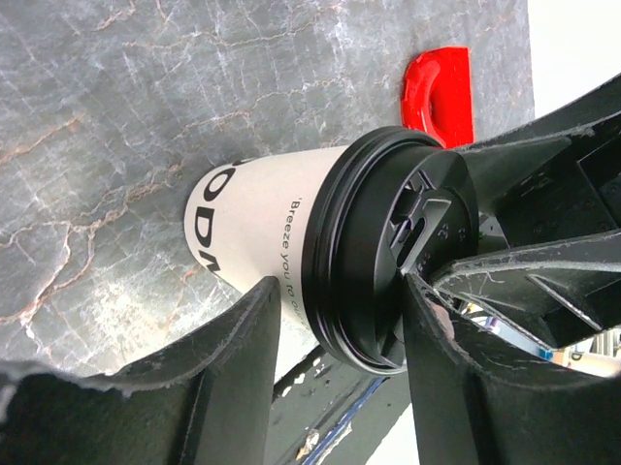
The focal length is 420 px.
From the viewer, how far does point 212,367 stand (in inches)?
2.94

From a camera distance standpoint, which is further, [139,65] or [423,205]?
[139,65]

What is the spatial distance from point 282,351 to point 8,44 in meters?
0.198

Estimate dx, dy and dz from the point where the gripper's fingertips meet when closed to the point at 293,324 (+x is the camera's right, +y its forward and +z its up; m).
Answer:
(-0.021, 0.120, -0.039)

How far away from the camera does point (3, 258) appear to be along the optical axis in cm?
16.3

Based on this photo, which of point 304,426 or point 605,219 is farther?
point 304,426

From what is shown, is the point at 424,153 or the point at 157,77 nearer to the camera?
the point at 424,153

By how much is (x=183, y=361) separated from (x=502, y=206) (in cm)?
18.2

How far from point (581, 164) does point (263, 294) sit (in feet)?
0.539

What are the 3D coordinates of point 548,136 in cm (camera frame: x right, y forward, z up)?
(10.3, 17.2, 4.2)

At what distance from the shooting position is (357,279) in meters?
0.123

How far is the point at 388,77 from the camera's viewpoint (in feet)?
1.050

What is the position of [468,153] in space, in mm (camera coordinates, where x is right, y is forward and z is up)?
(68, 175, 34)

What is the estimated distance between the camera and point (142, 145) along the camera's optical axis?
19.4cm

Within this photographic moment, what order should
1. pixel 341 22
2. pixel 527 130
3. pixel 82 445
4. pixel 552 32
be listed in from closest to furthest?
pixel 82 445 < pixel 527 130 < pixel 341 22 < pixel 552 32

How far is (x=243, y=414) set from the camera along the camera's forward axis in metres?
0.091

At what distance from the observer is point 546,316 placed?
177mm

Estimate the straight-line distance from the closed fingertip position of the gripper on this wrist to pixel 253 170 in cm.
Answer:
6.5

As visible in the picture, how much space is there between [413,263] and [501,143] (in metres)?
0.076

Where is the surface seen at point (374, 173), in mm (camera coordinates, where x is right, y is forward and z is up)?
(20, 129, 18)

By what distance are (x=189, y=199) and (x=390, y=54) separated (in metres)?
0.203

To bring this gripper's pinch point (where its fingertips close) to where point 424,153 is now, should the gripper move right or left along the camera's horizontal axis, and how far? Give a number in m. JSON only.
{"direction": "right", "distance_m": 0.027}

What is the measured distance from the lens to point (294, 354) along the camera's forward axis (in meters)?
0.271

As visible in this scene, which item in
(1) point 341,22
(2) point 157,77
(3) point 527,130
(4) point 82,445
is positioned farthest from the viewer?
(1) point 341,22

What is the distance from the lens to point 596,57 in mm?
523

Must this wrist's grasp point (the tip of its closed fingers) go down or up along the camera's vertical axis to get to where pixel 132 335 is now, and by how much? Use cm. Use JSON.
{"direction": "down", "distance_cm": 2.8}

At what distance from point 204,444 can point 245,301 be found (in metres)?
0.053
